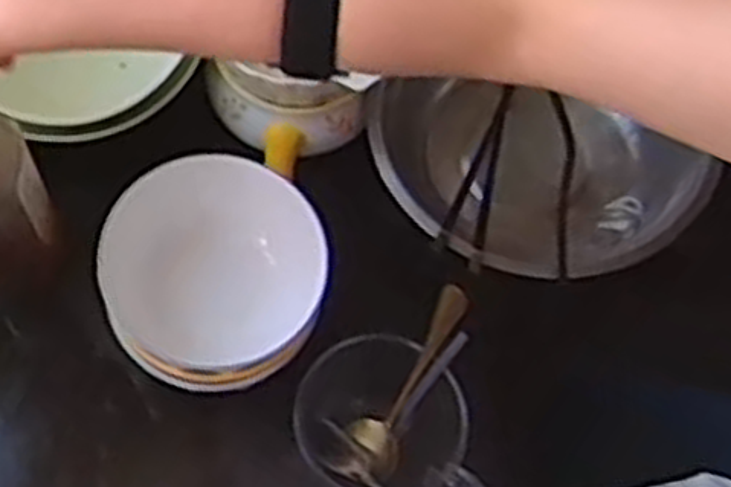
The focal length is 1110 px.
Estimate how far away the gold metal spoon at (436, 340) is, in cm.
69.6
